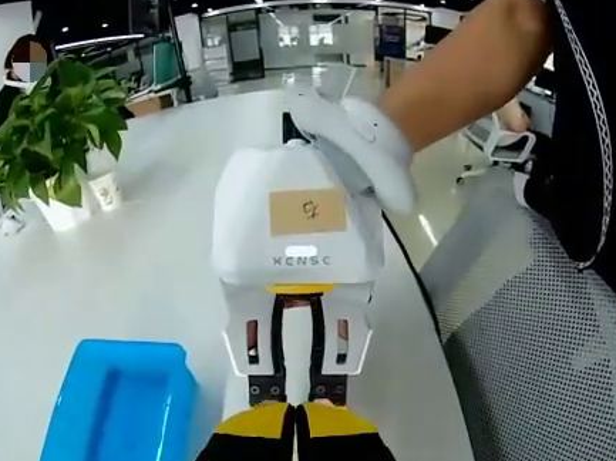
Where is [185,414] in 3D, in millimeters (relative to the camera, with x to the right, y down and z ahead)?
(-101, 150, 199)

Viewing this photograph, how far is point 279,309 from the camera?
0.164 m

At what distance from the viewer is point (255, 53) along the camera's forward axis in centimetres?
493.0

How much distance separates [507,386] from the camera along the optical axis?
198 millimetres

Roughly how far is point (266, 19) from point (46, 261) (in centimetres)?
576.9

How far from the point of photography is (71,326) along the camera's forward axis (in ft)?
0.942

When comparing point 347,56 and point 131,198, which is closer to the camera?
point 131,198

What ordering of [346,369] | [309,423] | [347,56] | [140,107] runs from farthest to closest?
[347,56], [140,107], [346,369], [309,423]

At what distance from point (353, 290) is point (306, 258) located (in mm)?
73

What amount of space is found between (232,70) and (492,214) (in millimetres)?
5961

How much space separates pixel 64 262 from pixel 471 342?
617 mm

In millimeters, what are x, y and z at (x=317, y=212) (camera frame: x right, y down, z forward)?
(3, -6, 99)

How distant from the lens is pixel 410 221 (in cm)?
178.6

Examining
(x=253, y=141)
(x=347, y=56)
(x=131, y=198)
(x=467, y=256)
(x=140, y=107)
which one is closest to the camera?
(x=467, y=256)

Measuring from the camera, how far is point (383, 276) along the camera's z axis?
1.128 ft

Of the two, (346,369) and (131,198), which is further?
(131,198)

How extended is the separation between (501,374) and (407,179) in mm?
233

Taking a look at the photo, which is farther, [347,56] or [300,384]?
[347,56]

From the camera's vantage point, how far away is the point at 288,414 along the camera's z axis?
0.100 meters

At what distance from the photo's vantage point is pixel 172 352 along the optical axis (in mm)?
212

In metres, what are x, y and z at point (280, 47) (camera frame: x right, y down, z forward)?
(-0.451, -3.456, 4.883)

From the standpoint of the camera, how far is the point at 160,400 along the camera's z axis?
0.218 m

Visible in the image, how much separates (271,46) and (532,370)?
596.9 centimetres
